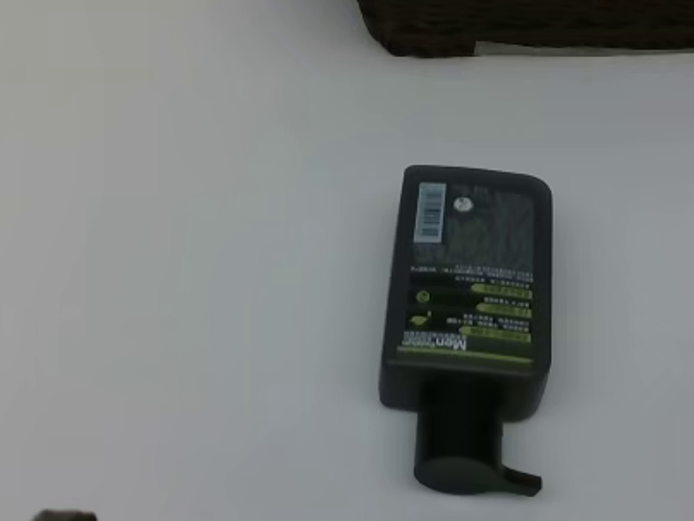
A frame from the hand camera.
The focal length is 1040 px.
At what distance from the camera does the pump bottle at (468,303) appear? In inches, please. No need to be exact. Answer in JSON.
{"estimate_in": 16}
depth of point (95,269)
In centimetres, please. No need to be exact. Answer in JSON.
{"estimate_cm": 45}
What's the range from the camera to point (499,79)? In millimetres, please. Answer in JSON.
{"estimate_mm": 520}
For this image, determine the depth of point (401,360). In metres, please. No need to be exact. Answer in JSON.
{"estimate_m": 0.38}
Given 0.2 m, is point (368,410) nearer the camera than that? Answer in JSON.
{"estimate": false}
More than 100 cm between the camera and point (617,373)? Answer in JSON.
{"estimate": false}
